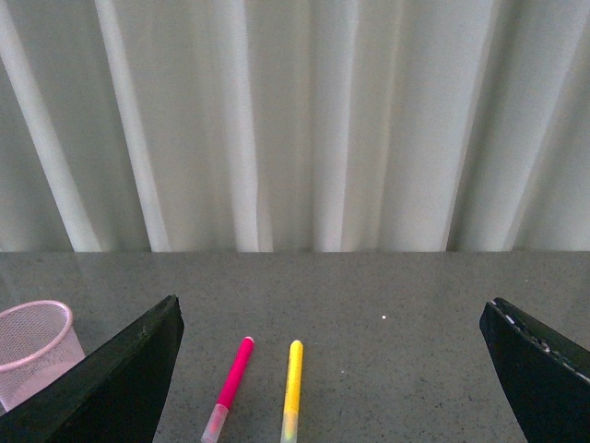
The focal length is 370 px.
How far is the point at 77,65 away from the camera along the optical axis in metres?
0.521

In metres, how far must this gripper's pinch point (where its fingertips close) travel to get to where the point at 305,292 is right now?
0.460

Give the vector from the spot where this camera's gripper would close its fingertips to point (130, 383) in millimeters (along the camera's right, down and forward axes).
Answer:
(-42, 10, -25)

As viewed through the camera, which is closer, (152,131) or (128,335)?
(128,335)

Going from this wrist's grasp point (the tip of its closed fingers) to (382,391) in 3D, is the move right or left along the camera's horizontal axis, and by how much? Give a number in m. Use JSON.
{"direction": "right", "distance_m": 0.087}

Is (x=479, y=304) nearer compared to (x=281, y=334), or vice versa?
(x=281, y=334)

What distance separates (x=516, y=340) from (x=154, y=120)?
0.549 meters

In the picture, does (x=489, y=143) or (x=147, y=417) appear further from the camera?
(x=489, y=143)

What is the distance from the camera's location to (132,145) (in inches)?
21.33

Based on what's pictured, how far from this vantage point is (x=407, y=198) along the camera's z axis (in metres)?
0.616

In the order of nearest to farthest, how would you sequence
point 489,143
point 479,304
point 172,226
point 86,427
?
point 86,427
point 479,304
point 489,143
point 172,226

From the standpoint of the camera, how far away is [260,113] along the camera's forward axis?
1.738 feet

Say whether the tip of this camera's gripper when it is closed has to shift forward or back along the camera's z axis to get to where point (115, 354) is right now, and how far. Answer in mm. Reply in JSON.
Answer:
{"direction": "back", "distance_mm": 26}

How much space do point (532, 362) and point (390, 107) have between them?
520 mm

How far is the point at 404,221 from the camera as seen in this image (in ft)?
2.096

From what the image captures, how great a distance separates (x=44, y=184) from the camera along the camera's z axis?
622 mm

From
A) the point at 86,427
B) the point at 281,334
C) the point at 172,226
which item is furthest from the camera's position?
the point at 172,226

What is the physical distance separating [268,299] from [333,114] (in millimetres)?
286

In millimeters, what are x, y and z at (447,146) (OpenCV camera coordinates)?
(228, -120, 548)

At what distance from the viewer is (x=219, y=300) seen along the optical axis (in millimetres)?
539

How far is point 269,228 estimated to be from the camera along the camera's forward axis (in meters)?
0.636

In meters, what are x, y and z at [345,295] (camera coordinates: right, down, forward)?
(0.074, 0.103, 0.544)

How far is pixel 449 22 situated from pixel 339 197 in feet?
0.917

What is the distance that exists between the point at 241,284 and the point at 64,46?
0.418 metres

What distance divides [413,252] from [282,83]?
36.0 cm

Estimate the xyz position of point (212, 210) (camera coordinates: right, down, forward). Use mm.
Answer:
(-149, -27, 661)

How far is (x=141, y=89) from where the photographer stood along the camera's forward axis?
50.5 centimetres
